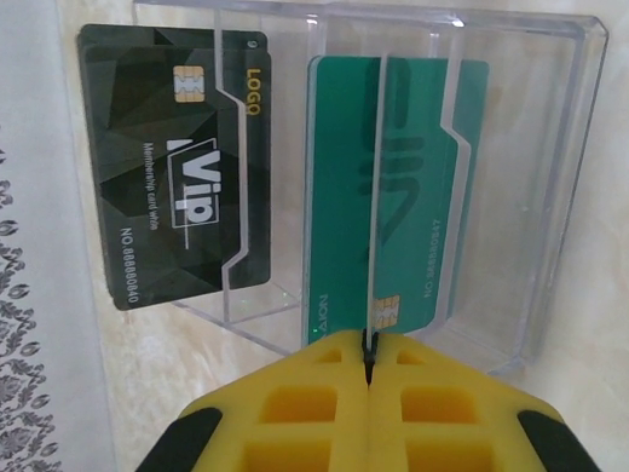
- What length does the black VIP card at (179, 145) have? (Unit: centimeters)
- Looks like 8.5 cm.
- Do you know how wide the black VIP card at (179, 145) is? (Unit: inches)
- Roughly 2.1 in.
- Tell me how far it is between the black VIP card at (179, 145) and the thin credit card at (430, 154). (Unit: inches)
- Around 3.1 in, point to point.
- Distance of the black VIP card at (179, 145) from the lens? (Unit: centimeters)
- Maybe 14.9 cm.
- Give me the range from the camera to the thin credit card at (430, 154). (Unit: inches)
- Close to 5.1 in.
